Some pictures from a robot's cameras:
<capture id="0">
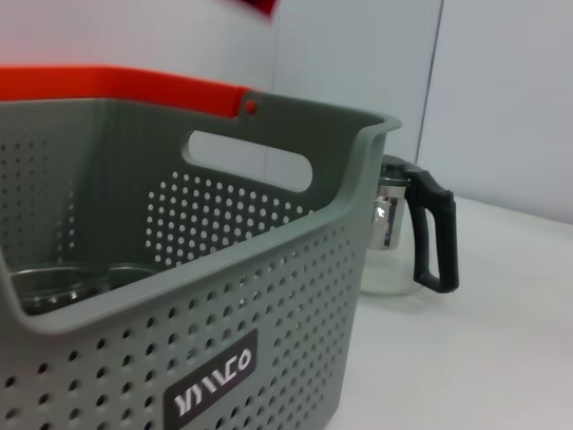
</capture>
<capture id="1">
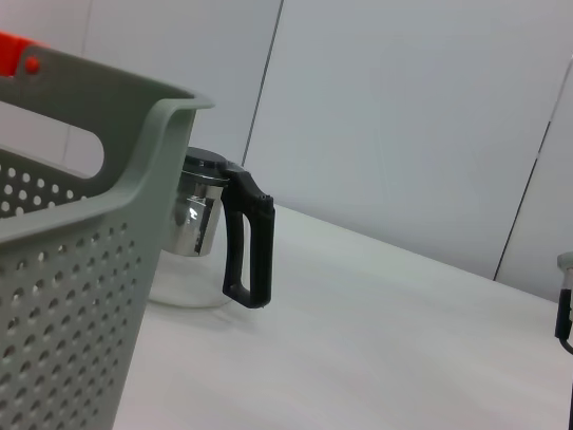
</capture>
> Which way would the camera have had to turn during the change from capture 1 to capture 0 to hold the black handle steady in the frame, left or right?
right
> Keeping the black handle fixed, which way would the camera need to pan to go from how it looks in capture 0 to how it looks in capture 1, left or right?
right
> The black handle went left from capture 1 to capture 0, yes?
no
